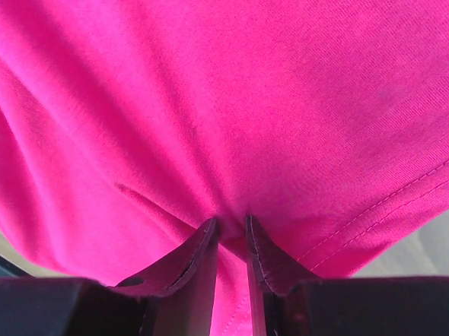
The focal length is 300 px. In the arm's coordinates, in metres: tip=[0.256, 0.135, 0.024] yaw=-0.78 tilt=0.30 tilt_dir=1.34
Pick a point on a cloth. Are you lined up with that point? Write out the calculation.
Cloth: pixel (326, 119)
Where the gripper would land: (231, 223)
Offset right in the picture ≈ 0.038 m
Offset up in the picture ≈ 0.058 m
Picture right, in the arm's axes = (cos(yaw), sin(yaw)) = (cos(-0.78), sin(-0.78)) = (0.711, -0.703)
Picture up, in the arm's axes = (-sin(yaw), cos(yaw)) = (0.703, 0.711)
Move = offset right · picture right + offset up · picture up = 0.038 · (0.711, -0.703) + 0.058 · (0.703, 0.711) = (0.068, 0.015) m
Goal = tip + move = (0.256, 0.135) + (0.068, 0.015) = (0.324, 0.150) m
Distance to move = √(0.068² + 0.015²) = 0.070 m
Lined up (within 0.02 m)? 0.070 ≥ 0.02, so no
